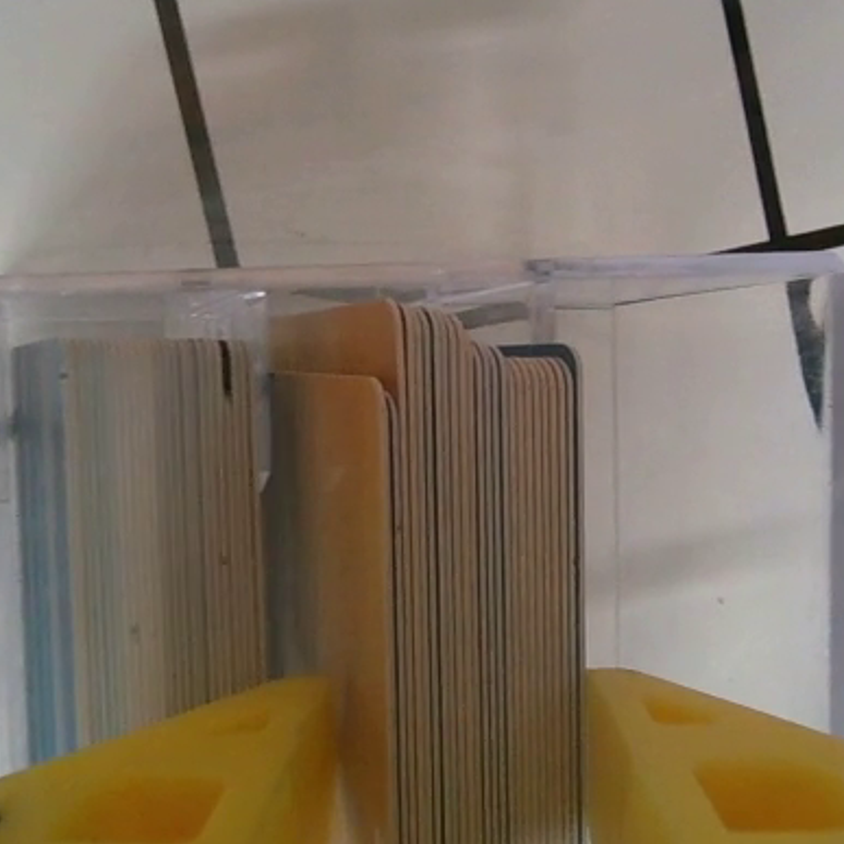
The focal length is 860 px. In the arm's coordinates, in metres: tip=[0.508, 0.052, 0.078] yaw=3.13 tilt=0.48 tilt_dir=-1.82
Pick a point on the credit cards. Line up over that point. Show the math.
Credit cards: pixel (463, 500)
Where the gripper would land: (458, 717)
Gap right in the image: about 0.000 m
Gap up in the image: about 0.024 m
Image right, in the arm's axes = (cos(yaw), sin(yaw)) = (cos(3.13), sin(3.13)) = (-1.000, 0.012)
Image up, in the arm's axes = (-sin(yaw), cos(yaw)) = (-0.012, -1.000)
Move = gap right * image right + gap up * image up = 0.000 * (-1.000, 0.012) + 0.024 * (-0.012, -1.000) = (0.000, -0.024) m
New position = tip + move = (0.508, 0.052) + (0.000, -0.024) = (0.508, 0.028) m
Distance to move = sqrt(0.000^2 + (-0.024)^2) = 0.024 m
Already lined up (within 0.02 m)? 0.024 >= 0.02, so no
